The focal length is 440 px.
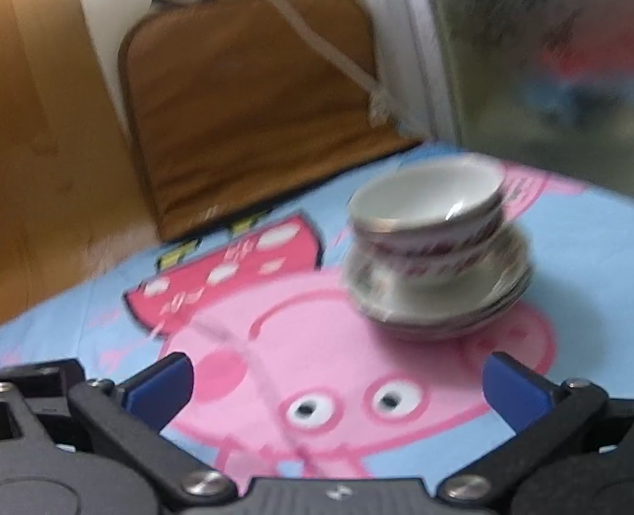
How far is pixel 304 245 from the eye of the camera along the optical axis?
397mm

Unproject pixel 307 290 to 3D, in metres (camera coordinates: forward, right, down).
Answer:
(0.328, -0.007, 0.025)

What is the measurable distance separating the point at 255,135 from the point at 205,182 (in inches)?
3.69

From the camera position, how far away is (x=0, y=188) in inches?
18.39

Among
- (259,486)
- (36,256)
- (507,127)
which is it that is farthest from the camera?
(507,127)

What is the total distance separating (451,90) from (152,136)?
1.479 feet

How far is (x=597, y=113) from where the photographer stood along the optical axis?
0.44m

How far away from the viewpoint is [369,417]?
0.21 m

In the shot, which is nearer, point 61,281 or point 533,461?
point 533,461

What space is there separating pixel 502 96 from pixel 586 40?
0.17 meters

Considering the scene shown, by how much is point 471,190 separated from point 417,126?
489mm

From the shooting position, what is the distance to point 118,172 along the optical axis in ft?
1.78

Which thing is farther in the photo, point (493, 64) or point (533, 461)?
point (493, 64)

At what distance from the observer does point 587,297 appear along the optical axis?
0.791ft

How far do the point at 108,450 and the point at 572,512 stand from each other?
0.253ft

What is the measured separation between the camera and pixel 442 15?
0.57m

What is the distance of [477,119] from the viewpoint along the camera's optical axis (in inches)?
24.90

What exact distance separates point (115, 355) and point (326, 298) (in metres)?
0.17

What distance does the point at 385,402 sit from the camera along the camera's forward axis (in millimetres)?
221

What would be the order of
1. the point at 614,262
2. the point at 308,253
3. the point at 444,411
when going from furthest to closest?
the point at 308,253, the point at 614,262, the point at 444,411

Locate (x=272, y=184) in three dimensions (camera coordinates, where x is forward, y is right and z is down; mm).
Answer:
(572, -58, -94)

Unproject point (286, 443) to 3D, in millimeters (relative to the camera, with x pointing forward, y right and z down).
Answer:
(210, -16, 94)

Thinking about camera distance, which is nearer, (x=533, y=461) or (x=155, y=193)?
(x=533, y=461)
